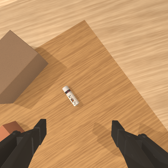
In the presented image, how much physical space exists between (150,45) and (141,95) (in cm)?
13.2

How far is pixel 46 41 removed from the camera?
0.803ft

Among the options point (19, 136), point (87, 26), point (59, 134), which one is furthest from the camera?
point (87, 26)

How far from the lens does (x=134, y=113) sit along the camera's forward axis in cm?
21.8

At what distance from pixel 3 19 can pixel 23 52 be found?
0.186m

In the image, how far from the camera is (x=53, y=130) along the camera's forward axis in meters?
0.208

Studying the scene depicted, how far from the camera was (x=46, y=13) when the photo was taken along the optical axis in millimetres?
259

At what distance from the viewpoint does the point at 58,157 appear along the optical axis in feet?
0.655

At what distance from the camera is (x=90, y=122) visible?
21.3 centimetres

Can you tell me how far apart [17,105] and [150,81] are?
32.7 centimetres

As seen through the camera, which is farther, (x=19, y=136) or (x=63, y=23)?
(x=63, y=23)

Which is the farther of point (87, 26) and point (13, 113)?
point (87, 26)

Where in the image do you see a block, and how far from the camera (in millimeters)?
[5,132], 171 millimeters

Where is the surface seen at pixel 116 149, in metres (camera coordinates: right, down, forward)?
(0.068, 0.142, 0.205)

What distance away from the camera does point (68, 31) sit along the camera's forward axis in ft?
0.818

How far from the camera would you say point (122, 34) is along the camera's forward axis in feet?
0.824

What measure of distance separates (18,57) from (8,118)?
0.488 ft

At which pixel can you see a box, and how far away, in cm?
(6,70), 17.0 cm

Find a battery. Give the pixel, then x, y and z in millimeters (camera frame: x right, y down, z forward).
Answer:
(70, 95), at (-31, 27, 208)

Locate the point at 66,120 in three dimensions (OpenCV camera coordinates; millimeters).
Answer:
(-42, 84, 212)
